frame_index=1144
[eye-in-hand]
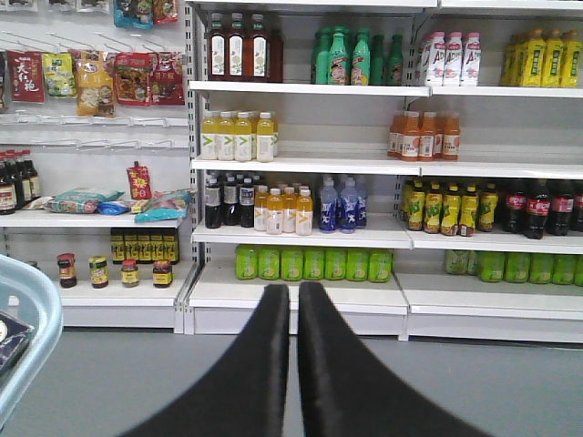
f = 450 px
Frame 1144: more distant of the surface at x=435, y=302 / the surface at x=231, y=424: The surface at x=435, y=302.
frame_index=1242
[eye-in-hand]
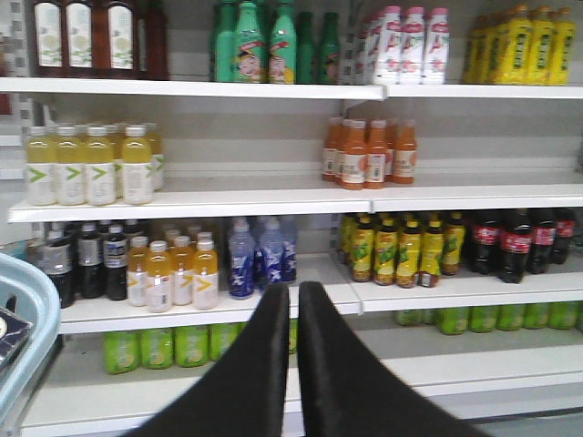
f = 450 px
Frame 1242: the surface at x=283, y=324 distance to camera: 0.09 metres.
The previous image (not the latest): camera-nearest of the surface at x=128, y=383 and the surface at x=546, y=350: The surface at x=128, y=383.
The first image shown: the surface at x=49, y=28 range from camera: 1.94 metres.
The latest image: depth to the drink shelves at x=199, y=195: 1.21 metres.
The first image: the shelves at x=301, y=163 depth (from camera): 1.74 metres.
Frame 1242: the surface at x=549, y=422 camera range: 1.43 metres.
